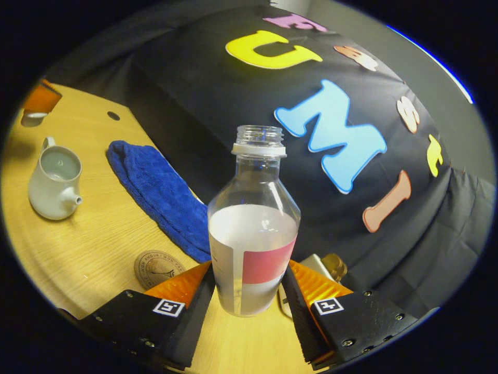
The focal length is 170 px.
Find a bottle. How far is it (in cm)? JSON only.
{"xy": [253, 228], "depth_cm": 7.6}
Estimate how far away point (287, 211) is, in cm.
8.4
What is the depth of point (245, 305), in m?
0.10
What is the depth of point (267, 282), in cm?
9.1
